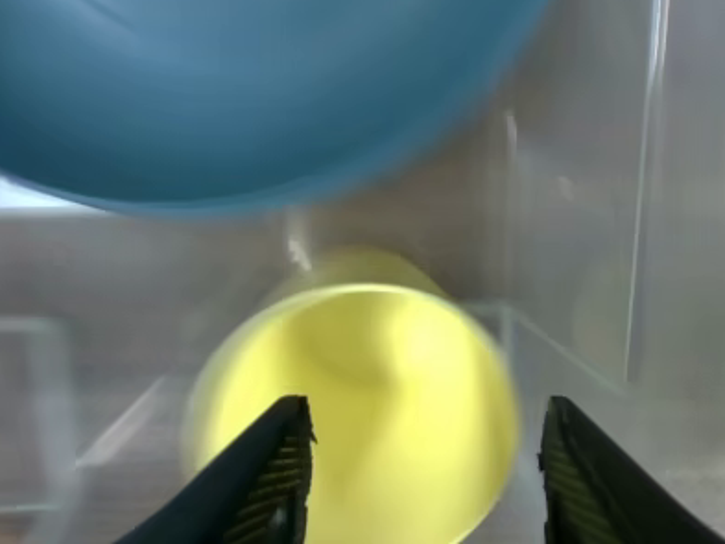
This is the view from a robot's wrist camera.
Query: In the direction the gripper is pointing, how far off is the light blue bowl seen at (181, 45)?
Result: about 0.124 m
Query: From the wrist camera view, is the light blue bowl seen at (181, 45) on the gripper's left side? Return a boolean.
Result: true
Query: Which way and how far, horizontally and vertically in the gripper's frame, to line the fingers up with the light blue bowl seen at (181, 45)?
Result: 0.079 m to the left, then 0.037 m up
